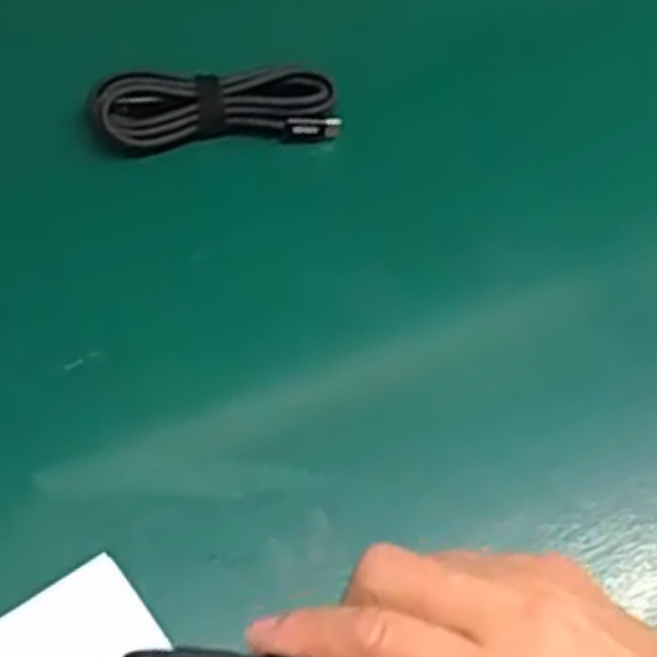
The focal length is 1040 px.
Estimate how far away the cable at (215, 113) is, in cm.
46.7
